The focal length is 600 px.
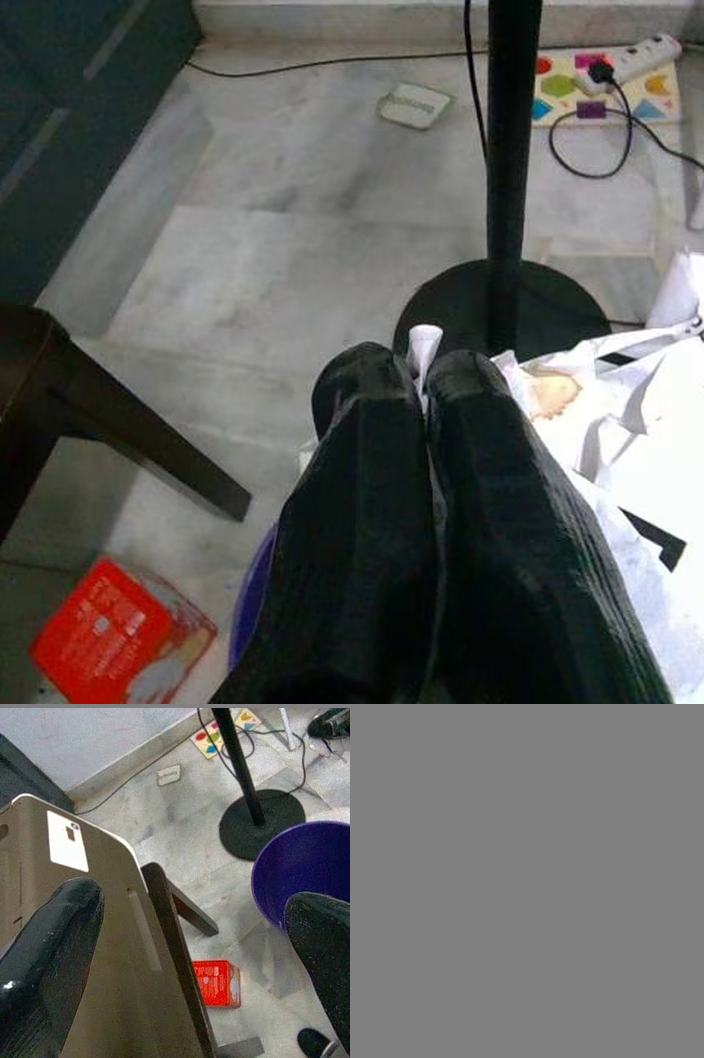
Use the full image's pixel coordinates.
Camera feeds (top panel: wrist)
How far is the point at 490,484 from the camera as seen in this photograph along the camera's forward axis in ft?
0.20

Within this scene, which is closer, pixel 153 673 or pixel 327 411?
pixel 327 411

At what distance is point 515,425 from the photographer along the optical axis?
0.227 feet

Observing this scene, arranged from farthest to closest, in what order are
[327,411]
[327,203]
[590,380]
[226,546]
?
1. [327,203]
2. [226,546]
3. [590,380]
4. [327,411]

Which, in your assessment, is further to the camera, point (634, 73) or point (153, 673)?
point (634, 73)

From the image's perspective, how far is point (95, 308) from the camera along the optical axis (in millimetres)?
955

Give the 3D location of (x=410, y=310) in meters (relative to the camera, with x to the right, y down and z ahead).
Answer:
(0.081, -0.057, 0.833)

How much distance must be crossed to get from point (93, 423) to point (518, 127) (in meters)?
0.42

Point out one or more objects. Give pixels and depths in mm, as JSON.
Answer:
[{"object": "white plastic bag", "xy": [697, 425], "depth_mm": 112}]

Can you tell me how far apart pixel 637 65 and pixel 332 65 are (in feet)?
1.78

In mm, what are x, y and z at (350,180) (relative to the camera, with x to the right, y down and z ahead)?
(-4, -282, 987)

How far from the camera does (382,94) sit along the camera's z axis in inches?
42.39

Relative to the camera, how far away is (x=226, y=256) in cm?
96.0

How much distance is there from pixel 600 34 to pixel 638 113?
0.19 metres

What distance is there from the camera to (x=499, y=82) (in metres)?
0.46

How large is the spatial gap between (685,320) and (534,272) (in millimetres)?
727

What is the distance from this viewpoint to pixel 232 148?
1075mm

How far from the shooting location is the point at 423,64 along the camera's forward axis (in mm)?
1098
